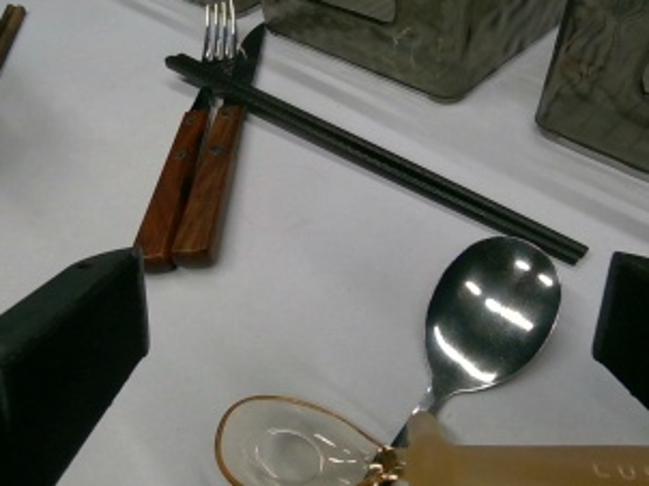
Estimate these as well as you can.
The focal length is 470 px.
[request] Which is nearer to the camera, would you say: the beige handle at (536, 465) or the metal spoon at (495, 310)? Return JSON.
[reply] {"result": "beige handle"}
[request] How wide should I open the fingers to get around the metal spoon at (495, 310) in m? Return JSON.
[reply] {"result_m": 0.035}
